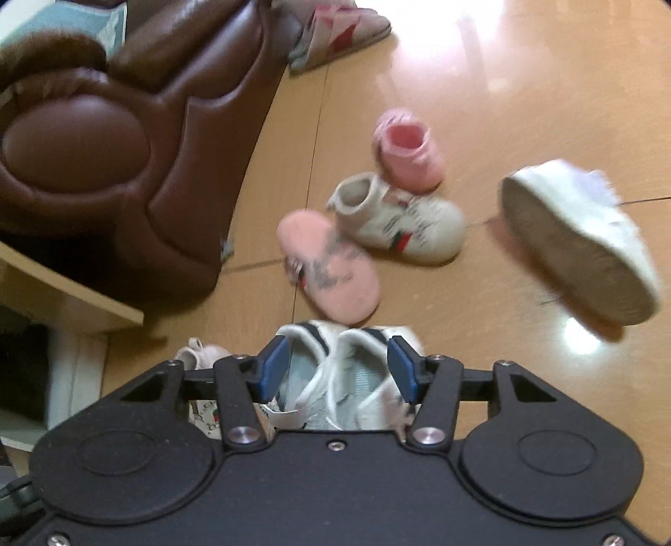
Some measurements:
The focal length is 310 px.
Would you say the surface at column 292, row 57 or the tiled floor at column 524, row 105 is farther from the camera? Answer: The surface at column 292, row 57 is farther.
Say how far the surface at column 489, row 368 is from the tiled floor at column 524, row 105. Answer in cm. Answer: Somewhere around 32.7 centimetres.
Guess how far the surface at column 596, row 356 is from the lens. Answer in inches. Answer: The depth is 7.2 inches.
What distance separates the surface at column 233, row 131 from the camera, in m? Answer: 0.466 metres from the camera.
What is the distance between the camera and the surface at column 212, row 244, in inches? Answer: The camera is 16.0 inches from the surface at column 212, row 244.
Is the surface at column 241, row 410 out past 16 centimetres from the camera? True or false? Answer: False
